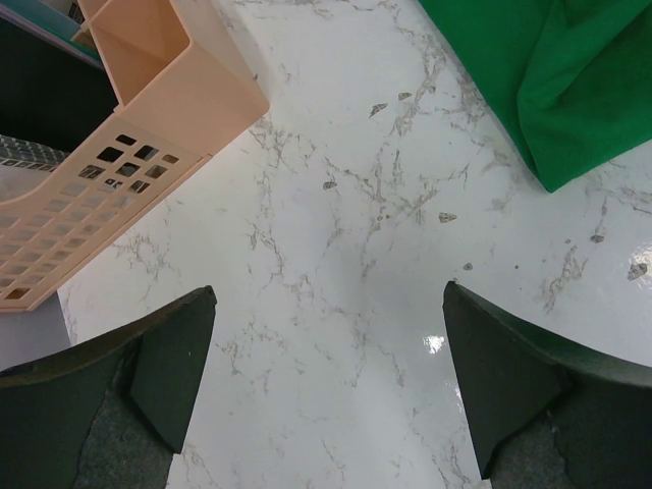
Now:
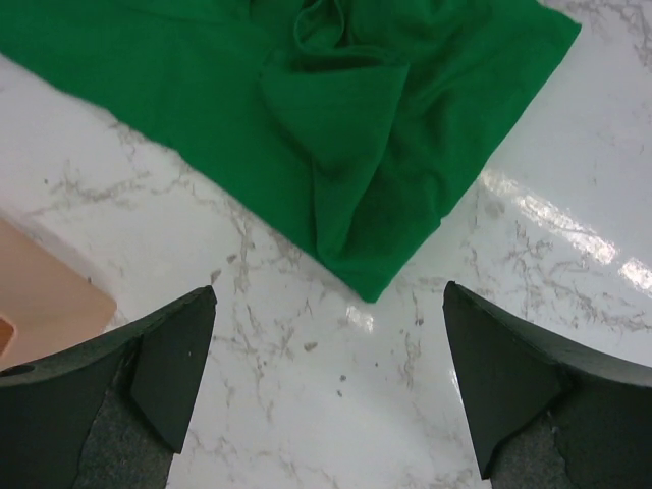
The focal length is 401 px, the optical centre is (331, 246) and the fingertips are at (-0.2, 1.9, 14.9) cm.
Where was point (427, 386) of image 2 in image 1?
[568, 318]
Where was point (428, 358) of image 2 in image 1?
[588, 284]
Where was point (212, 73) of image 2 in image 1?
out of view
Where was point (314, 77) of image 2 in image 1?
out of view
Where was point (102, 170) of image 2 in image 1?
out of view
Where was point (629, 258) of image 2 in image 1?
out of view
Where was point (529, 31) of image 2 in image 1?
out of view
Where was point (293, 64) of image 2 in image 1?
out of view
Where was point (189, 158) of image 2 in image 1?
out of view
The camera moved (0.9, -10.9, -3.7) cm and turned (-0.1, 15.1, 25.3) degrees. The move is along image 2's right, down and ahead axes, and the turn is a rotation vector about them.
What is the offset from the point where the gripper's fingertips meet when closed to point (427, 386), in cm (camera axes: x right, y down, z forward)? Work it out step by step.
Same point in image 1: (568, 318)
Lens distortion: small
Without the rotation = (568, 318) rotated by (0.1, -15.1, -25.3) degrees = (451, 235)
Shift in y = 235 - 386 = -151 px
Pixels from centre = 235 - 246 = -11 px
Depth = (focal length * move down - pixels from centre * move ahead) / shift = (401 * (-10.9) - (-11) * (-3.7)) / (-151) = (-4370.9 - 40.7) / (-151) = -4411.6 / (-151) = 29.2 cm
Right of the camera = (x - centre x) * depth / focal length = (427 - 331) * 29.2 / 401 = 7.0 cm
Down from the camera = (y - centre y) * depth / focal length = (386 - 246) * 29.2 / 401 = 10.2 cm
Offset = (right, down, depth) - fingertips = (7.0, 10.2, 29.2) - (-0.2, 1.9, 14.9) = (7.2, 8.3, 14.3) cm
Would closing now pinch that exact spot? no
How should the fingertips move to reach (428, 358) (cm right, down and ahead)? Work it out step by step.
Same point in image 1: (588, 284)
Lens distortion: small
Without the rotation = (588, 284) rotated by (0.1, -15.1, -25.3) degrees = (453, 200)
Shift in y = 200 - 358 = -158 px
Pixels from centre = 200 - 246 = -46 px
Depth = (focal length * move down - pixels from centre * move ahead) / shift = (401 * (-10.9) - (-46) * (-3.7)) / (-158) = (-4370.9 - 170.2) / (-158) = -4541.1 / (-158) = 28.7 cm
Right of the camera = (x - centre x) * depth / focal length = (428 - 331) * 28.7 / 401 = 6.9 cm
Down from the camera = (y - centre y) * depth / focal length = (358 - 246) * 28.7 / 401 = 8.0 cm
Offset = (right, down, depth) - fingertips = (6.9, 8.0, 28.7) - (-0.2, 1.9, 14.9) = (7.1, 6.1, 13.8) cm
Would closing now pinch that exact spot? no
